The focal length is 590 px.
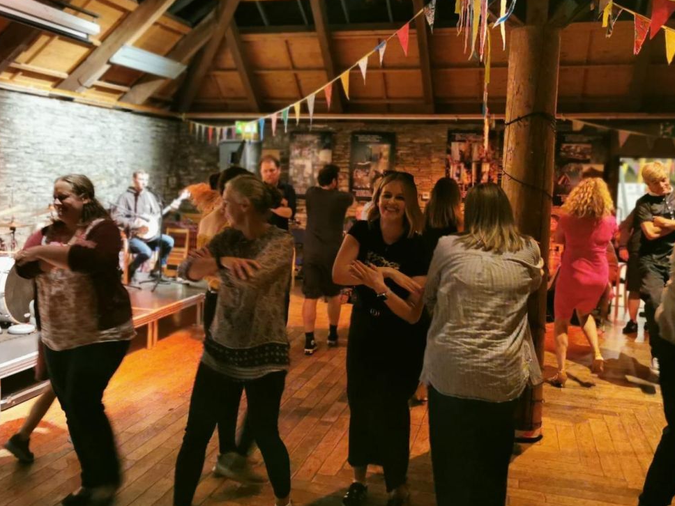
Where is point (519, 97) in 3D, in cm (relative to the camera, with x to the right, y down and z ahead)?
(103, -89, 337)

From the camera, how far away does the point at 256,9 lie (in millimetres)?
8869

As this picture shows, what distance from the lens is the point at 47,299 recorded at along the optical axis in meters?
2.46

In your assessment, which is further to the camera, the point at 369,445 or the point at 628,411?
the point at 628,411

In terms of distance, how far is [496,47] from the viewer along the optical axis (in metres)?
8.23

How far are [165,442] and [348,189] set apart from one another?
7.15m

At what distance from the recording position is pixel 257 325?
2183 mm

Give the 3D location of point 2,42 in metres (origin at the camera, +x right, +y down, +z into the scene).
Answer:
(-3.76, -2.36, 6.50)

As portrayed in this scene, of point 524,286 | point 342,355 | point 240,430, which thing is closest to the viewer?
point 524,286

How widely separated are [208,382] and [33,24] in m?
5.47

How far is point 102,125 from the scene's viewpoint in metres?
8.64

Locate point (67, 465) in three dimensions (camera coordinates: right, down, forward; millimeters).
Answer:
(-1382, 1091, 3046)

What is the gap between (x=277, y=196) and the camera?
236 centimetres

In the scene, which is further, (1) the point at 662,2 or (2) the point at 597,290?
(2) the point at 597,290

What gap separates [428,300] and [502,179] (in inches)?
66.3

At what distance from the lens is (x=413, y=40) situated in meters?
8.47

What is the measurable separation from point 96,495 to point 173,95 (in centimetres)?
854

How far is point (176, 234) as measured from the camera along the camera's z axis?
949cm

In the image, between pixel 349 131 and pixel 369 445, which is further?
pixel 349 131

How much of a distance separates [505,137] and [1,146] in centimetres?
623

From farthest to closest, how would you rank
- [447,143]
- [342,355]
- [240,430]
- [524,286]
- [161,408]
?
[447,143], [342,355], [161,408], [240,430], [524,286]

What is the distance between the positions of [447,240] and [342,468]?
5.20 ft

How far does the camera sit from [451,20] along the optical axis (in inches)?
320
